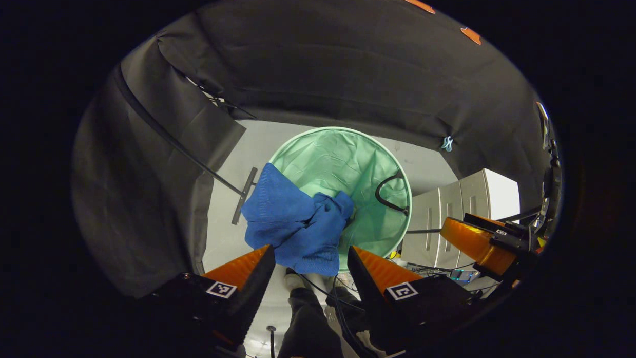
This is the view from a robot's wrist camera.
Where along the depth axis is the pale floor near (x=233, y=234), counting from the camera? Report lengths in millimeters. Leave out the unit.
690
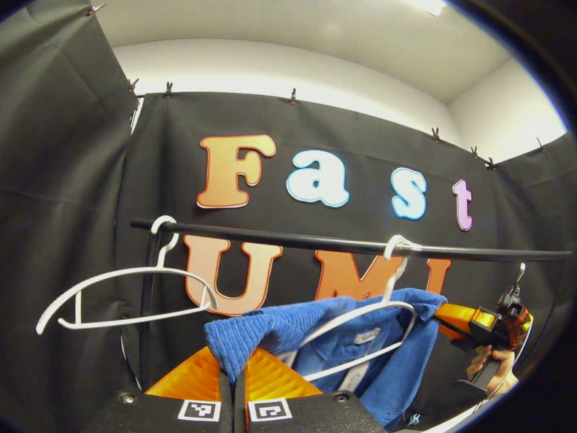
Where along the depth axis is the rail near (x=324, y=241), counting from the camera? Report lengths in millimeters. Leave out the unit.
280
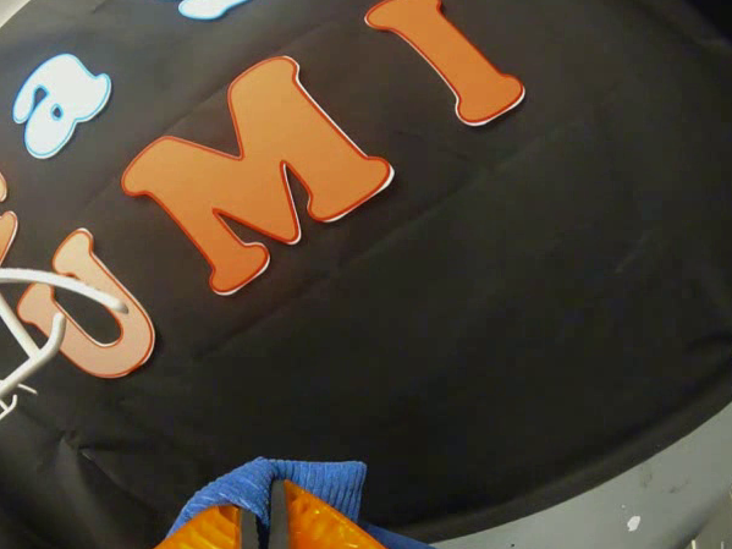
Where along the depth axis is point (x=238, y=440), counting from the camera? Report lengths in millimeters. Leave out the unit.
734
